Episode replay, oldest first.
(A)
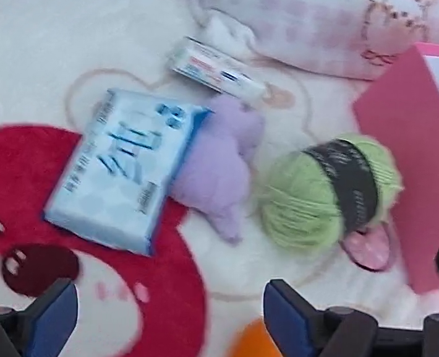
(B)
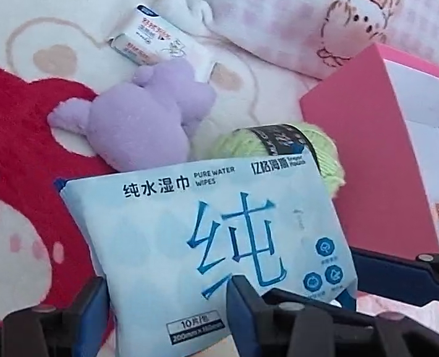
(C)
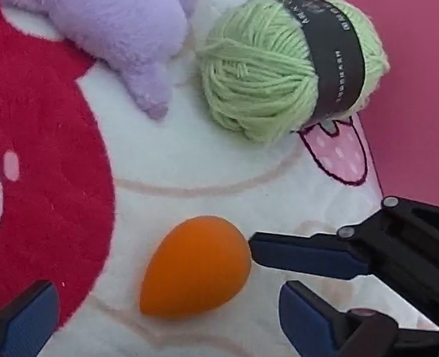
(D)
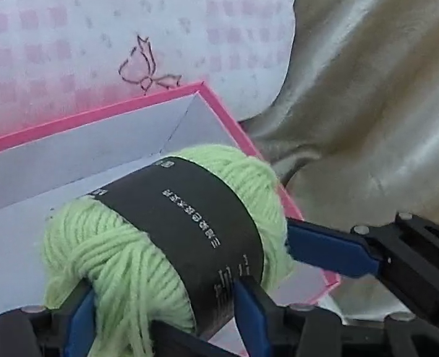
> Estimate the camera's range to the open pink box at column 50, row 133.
The open pink box at column 50, row 133 sits about 314 mm away.
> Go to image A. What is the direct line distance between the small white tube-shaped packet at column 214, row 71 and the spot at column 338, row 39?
Estimated: 144 mm.
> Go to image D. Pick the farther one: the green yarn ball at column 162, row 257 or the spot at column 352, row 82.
The spot at column 352, row 82 is further.
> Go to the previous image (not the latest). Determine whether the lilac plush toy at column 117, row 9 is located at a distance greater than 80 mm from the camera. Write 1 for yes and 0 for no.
1
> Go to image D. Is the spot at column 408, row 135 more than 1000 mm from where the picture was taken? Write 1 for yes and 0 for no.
0
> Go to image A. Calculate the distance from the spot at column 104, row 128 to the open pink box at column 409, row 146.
Straight line: 261 mm.
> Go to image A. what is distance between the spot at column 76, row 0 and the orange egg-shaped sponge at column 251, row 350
322 mm
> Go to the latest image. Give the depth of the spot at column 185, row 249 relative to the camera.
Estimated at 148 mm.
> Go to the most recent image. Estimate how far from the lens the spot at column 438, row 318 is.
The depth is 151 mm.
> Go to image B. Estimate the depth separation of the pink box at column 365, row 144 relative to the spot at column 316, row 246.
Around 201 mm deeper.
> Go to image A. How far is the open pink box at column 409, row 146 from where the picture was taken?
It's about 388 mm away.
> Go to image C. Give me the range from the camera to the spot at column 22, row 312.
Depth: 111 mm.
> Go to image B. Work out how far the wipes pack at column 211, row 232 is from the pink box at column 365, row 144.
The distance is about 258 mm.
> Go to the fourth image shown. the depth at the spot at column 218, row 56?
Somewhere near 468 mm.
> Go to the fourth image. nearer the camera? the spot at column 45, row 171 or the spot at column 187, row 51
The spot at column 45, row 171 is the nearer one.
